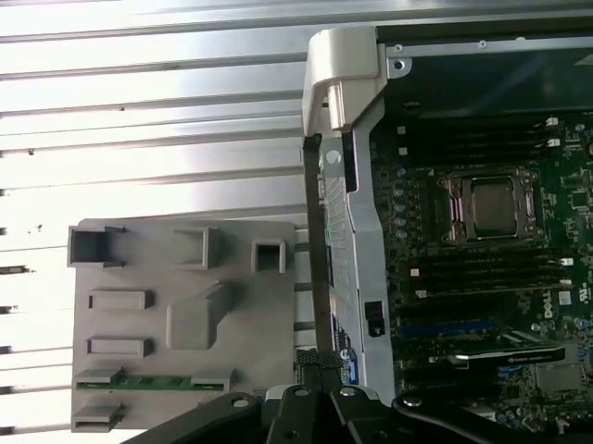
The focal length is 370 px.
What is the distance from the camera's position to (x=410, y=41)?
0.211 meters

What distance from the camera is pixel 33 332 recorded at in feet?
1.199

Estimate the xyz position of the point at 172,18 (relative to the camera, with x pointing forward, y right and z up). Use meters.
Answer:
(0.379, -0.127, 0.218)

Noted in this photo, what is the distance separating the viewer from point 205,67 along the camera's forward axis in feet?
1.241

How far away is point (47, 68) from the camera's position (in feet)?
1.231

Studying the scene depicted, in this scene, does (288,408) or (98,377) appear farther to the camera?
(98,377)

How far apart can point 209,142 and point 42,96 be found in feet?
0.591

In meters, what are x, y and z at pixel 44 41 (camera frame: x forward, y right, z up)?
(0.376, -0.259, 0.193)

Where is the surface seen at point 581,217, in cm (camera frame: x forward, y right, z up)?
(36.3, 28.6, 1.0)

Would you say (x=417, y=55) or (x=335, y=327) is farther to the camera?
(x=335, y=327)

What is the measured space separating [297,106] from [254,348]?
24.9 cm

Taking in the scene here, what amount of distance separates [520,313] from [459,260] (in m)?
0.081

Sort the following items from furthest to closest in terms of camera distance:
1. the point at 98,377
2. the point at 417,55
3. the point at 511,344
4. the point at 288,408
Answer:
the point at 98,377
the point at 511,344
the point at 417,55
the point at 288,408

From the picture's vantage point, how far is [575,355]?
0.352 m

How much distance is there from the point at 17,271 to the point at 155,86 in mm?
236

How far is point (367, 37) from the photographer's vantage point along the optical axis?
0.687ft

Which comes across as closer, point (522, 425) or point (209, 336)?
point (209, 336)

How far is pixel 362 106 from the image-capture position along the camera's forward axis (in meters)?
0.212

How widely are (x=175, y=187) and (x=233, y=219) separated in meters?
0.068

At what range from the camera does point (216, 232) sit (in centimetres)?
35.3

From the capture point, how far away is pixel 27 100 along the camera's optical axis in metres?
0.374

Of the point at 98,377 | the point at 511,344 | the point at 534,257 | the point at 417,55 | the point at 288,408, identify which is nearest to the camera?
the point at 288,408

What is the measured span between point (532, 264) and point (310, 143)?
0.246 meters
